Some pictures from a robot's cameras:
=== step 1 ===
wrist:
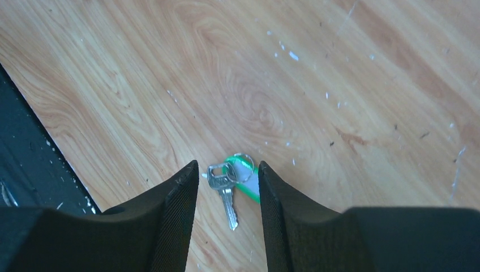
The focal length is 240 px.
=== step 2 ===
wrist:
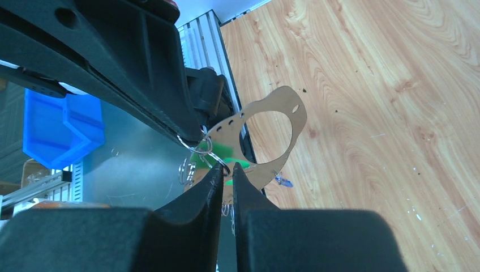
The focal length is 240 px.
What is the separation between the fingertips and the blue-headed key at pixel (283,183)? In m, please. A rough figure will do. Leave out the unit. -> 0.31
